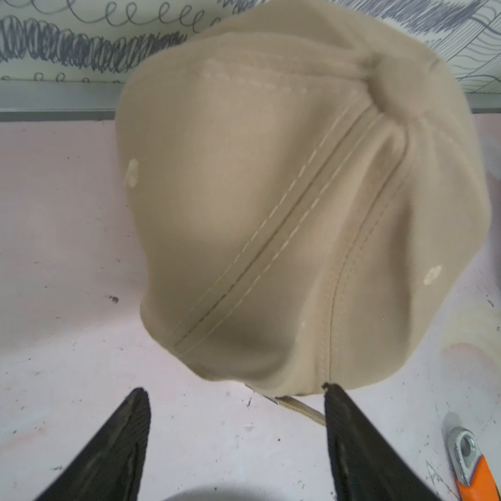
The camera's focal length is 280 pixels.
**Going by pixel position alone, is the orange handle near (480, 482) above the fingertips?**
no

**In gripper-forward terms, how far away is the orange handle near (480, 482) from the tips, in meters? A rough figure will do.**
approx. 0.04 meters

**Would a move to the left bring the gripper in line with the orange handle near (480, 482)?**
no

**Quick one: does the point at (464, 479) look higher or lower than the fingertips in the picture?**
lower

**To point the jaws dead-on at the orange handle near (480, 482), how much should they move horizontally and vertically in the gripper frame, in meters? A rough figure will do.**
right 0.17 meters, down 0.14 meters

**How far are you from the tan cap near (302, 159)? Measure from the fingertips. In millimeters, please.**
approx. 76 millimeters

